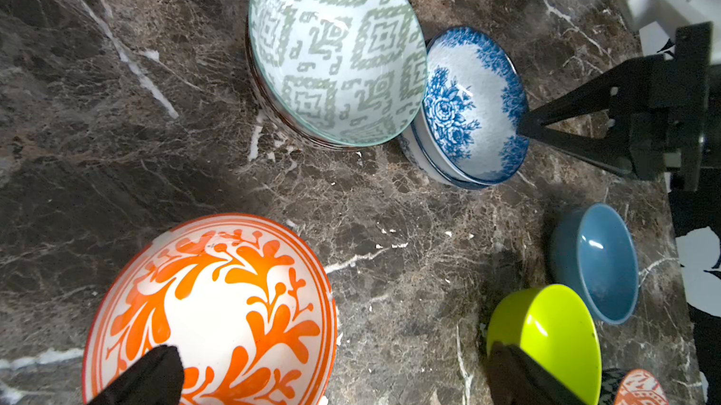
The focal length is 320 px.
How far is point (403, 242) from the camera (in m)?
0.276
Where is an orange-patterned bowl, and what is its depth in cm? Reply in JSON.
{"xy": [223, 291], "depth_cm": 19.4}
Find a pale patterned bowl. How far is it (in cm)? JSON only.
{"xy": [337, 43], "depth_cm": 23.5}
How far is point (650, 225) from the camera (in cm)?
47.9
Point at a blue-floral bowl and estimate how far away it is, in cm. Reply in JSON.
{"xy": [474, 106], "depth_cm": 29.0}
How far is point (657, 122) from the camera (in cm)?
17.8
